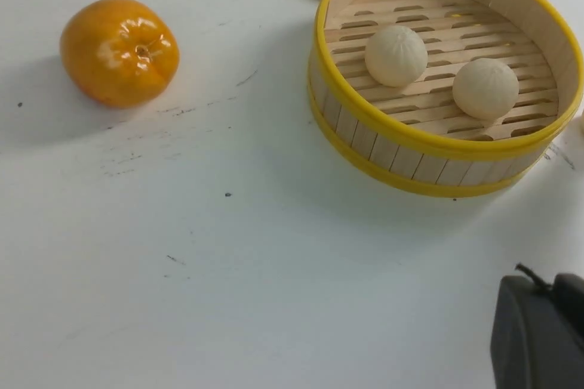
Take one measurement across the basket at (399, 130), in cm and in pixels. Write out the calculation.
Real span ≈ 21.4 cm
Edges: (309, 78), (583, 78)
Span in pixels = 583 - 309 = 274 px
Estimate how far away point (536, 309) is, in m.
0.10
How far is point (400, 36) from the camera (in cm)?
41.3
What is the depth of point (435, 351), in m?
0.35
